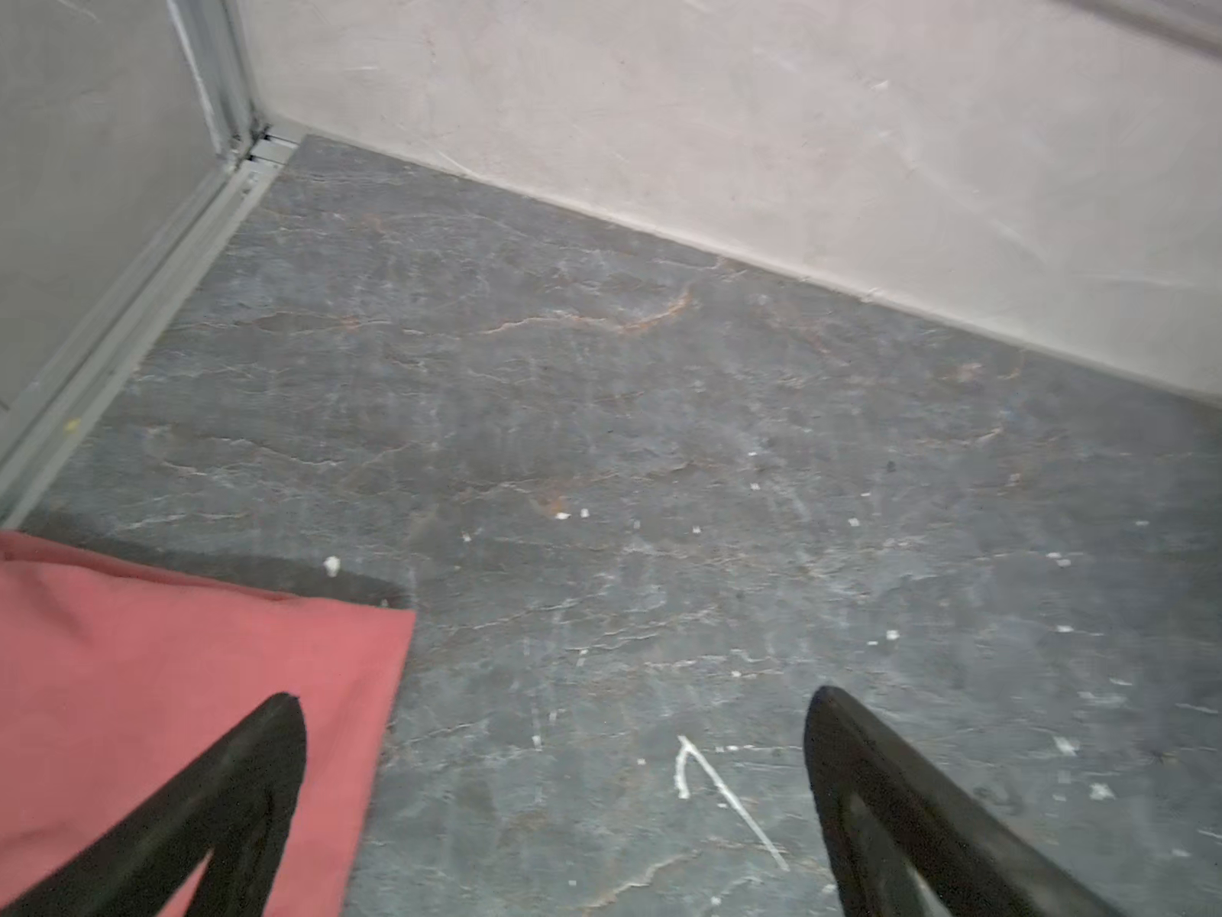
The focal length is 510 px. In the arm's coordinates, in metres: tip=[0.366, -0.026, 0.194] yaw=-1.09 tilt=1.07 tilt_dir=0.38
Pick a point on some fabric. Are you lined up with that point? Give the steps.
Fabric: at (40, 676)
Where the gripper would land, going straight down: (483, 781)
Error right in the picture ≈ -0.183 m
Error up in the picture ≈ 0.032 m
Picture right, in the arm's axes = (cos(yaw), sin(yaw)) = (cos(-1.09), sin(-1.09)) = (0.462, -0.887)
Picture up, in the arm's axes = (-sin(yaw), cos(yaw)) = (0.887, 0.462)
Move = error right · picture right + error up · picture up = -0.183 · (0.462, -0.887) + 0.032 · (0.887, 0.462) = (-0.056, 0.177) m
Target = tip + move = (0.366, -0.026) + (-0.056, 0.177) = (0.310, 0.151) m
Distance to move = √((-0.056)² + 0.177²) = 0.186 m
Lined up (within 0.02 m)? 0.186 ≥ 0.02, so no
